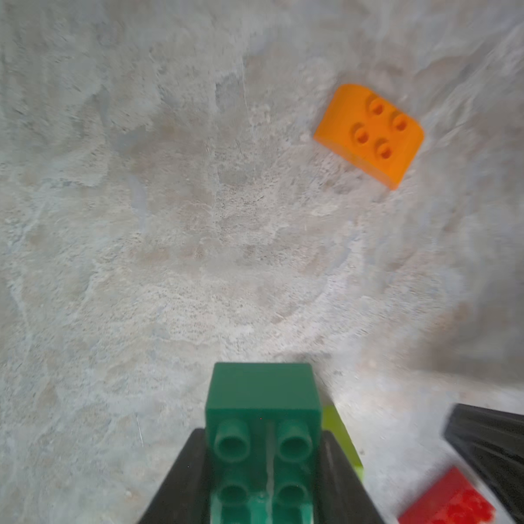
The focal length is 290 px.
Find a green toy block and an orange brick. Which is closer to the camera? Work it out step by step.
Green toy block: at (258, 470), depth ~ 7.3 cm
Orange brick: at (375, 135), depth ~ 16.6 cm
Compare the depths: 7.3 < 16.6
Closer to the camera: green toy block
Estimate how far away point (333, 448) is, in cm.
6.9
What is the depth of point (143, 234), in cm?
18.6
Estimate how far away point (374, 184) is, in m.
0.187
